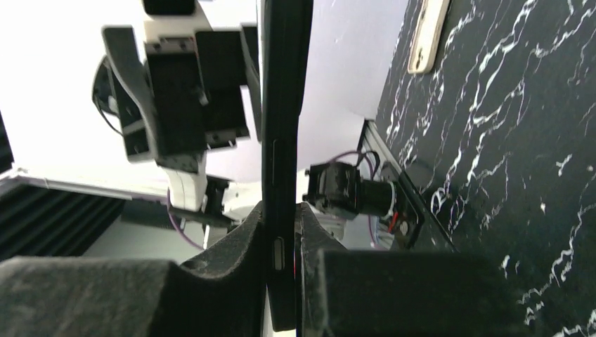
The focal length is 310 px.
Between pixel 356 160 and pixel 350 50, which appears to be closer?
pixel 350 50

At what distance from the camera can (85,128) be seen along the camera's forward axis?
78.5 centimetres

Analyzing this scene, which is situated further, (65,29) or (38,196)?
(38,196)

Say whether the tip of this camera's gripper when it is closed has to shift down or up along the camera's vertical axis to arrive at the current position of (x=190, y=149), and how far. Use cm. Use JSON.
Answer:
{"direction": "up", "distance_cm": 3.6}

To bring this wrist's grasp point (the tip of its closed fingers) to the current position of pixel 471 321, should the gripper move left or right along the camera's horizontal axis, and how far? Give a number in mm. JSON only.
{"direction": "right", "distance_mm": 25}

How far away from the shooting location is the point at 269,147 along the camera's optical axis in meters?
0.10

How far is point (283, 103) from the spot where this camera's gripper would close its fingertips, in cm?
6.9

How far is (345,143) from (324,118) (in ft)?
0.30

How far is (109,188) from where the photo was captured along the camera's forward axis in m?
0.84

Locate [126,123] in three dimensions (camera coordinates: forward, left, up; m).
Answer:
(0.231, 0.131, 0.037)

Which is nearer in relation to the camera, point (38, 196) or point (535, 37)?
point (535, 37)

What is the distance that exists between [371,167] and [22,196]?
297.9 cm

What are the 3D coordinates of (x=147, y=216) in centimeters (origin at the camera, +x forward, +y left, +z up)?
(97.0, 48.2, -14.4)

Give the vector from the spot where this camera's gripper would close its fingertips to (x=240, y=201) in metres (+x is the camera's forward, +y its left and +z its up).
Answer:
(0.412, 0.100, -0.038)

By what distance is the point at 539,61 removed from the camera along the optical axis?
0.26m

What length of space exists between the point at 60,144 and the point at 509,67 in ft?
3.24

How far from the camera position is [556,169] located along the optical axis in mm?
224

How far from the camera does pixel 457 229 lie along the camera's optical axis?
33.5 centimetres

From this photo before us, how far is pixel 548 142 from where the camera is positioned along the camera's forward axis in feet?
0.77

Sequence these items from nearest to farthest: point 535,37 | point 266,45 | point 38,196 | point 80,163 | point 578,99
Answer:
point 266,45
point 578,99
point 535,37
point 80,163
point 38,196

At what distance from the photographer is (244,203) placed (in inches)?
21.78

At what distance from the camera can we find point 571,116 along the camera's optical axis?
220 millimetres

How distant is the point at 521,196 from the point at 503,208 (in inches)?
0.88

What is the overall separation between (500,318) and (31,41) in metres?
0.96

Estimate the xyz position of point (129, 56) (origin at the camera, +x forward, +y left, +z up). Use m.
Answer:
(0.215, 0.120, 0.082)

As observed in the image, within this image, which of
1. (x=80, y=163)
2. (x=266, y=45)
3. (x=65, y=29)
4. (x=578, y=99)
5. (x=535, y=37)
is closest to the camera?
(x=266, y=45)

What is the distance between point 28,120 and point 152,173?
0.33 m
